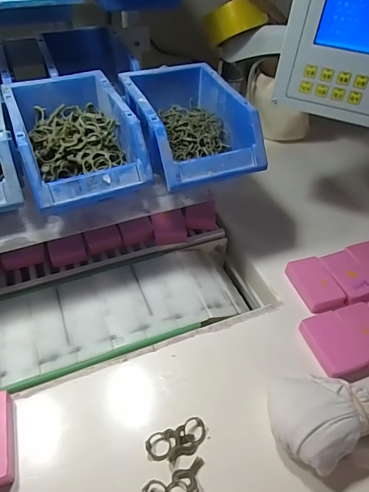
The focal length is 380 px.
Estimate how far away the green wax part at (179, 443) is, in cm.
34.8
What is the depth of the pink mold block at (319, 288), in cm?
47.8
